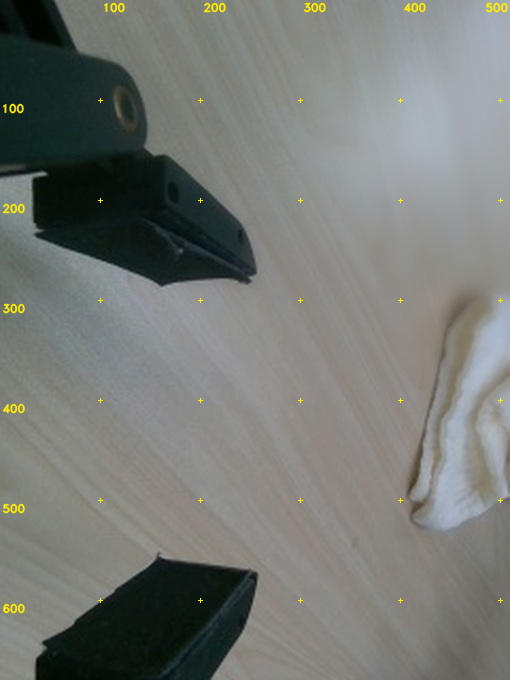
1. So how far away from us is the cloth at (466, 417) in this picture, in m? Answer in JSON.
{"answer_m": 0.293}
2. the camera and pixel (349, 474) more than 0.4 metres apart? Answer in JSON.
{"answer": false}
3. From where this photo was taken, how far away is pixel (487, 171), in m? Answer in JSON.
{"answer_m": 0.266}
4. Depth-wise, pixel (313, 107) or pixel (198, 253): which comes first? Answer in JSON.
{"answer": "pixel (198, 253)"}
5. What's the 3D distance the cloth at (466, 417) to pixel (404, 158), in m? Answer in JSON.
{"answer_m": 0.165}
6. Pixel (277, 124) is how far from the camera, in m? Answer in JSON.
{"answer_m": 0.178}
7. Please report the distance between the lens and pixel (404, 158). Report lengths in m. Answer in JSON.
{"answer_m": 0.223}
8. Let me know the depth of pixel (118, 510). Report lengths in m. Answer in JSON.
{"answer_m": 0.161}
